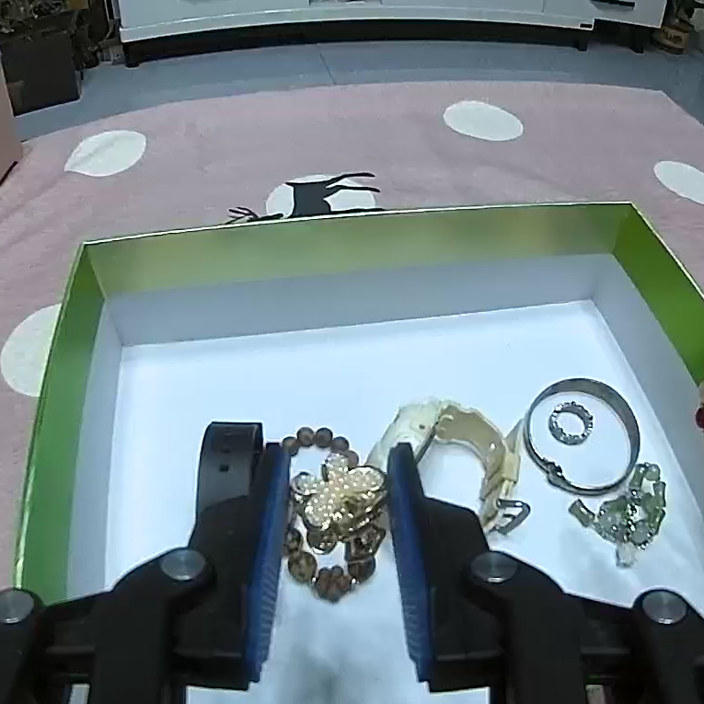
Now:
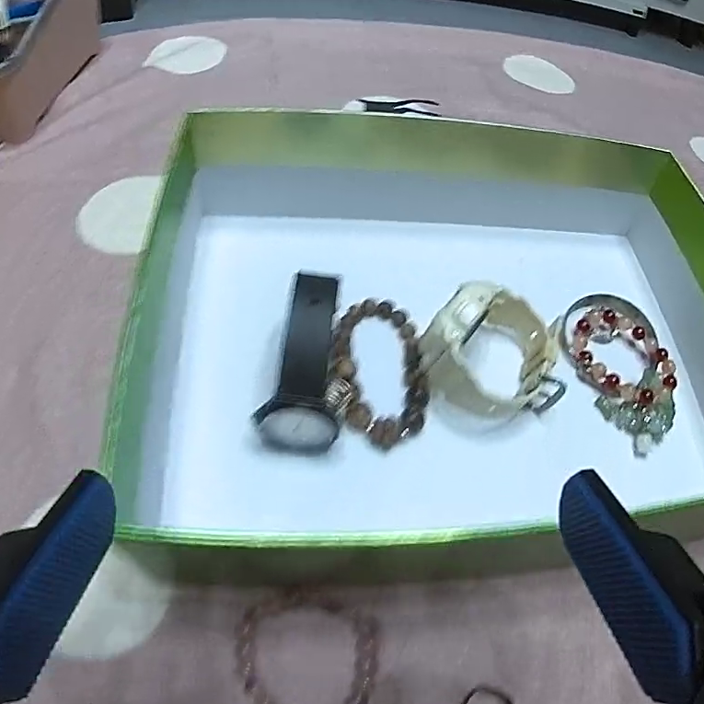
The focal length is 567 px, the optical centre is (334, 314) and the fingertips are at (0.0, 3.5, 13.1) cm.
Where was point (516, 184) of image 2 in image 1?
[465, 263]
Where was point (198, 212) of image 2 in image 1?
[115, 344]
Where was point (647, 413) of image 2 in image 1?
[630, 516]
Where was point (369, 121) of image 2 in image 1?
[291, 228]
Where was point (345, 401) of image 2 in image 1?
[285, 550]
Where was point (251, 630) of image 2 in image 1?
out of view
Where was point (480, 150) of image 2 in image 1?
[421, 235]
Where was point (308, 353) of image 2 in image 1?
[226, 518]
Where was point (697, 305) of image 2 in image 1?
[675, 372]
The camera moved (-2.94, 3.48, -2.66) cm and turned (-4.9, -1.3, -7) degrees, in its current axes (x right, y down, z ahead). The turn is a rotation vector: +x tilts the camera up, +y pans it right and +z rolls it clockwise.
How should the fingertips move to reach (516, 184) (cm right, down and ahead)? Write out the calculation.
Match in image 1: (465, 263)
Lens distortion: too large to triangulate
Depth by eye ≈ 30.1 cm
Right of the camera ≈ 10.2 cm
Down from the camera ≈ -7.3 cm
Offset = (right, down, depth) − fingertips = (10.2, -7.3, 30.1) − (0.0, 3.5, 13.1) = (10.2, -10.8, 17.0) cm
Between the fingers? no
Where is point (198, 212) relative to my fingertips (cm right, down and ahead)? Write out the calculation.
Match in image 1: (115, 344)
Lens distortion: too large to triangulate
Depth by eye ≈ 29.5 cm
Right of the camera ≈ -7.3 cm
Down from the camera ≈ -5.5 cm
Offset = (right, down, depth) − fingertips = (-7.3, -5.5, 29.5) − (0.0, 3.5, 13.1) = (-7.3, -9.0, 16.4) cm
Between the fingers? no
